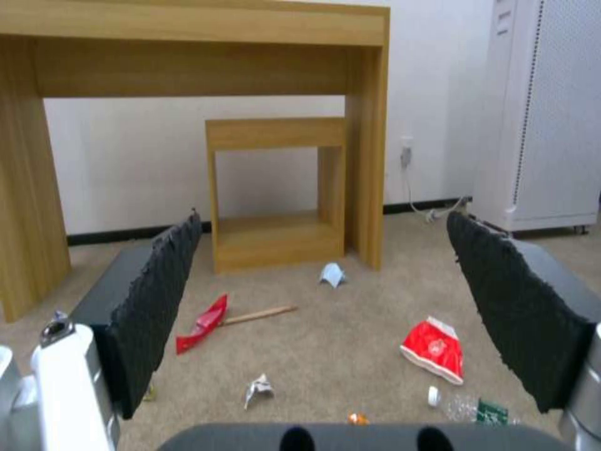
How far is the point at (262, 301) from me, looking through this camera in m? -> Maybe 1.10 m.
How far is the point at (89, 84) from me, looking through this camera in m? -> Maybe 1.22 m.
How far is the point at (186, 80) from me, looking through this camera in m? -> Maybe 1.30 m.
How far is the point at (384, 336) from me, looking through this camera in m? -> Maybe 0.92 m.
